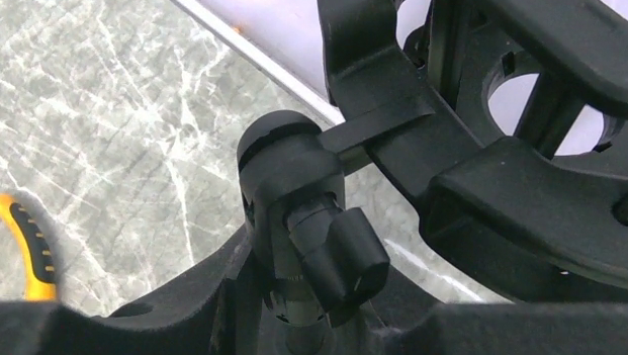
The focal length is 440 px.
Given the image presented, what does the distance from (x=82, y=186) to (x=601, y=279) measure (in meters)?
0.27

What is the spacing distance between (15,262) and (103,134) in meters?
0.09

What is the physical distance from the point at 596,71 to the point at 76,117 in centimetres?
29.6

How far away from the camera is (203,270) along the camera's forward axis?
0.10 meters

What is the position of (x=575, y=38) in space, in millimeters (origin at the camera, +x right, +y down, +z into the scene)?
(41, -21, 67)

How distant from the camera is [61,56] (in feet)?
0.98

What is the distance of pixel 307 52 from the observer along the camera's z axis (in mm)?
330

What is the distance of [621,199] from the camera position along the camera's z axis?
7.5 cm

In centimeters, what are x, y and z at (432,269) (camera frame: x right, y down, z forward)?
(7.6, 5.9, 28.2)

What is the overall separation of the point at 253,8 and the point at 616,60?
309 mm

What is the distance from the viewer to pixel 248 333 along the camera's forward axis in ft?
0.33

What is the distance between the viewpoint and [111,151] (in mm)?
280

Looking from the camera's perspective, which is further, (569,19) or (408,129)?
(408,129)

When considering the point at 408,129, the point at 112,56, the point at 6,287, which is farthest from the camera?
the point at 112,56

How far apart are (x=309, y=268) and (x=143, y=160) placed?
0.23 m

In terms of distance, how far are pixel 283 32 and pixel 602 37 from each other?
0.946 ft

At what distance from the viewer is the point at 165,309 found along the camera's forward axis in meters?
0.07

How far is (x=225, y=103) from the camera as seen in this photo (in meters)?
0.30

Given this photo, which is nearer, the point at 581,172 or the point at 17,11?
the point at 581,172

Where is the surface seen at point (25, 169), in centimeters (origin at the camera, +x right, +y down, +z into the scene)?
(-17.6, -0.5, 26.8)

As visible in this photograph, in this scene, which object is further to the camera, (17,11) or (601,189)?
(17,11)

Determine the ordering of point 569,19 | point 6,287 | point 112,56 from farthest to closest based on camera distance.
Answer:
point 112,56 > point 6,287 > point 569,19

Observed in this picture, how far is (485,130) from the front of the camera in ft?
0.33
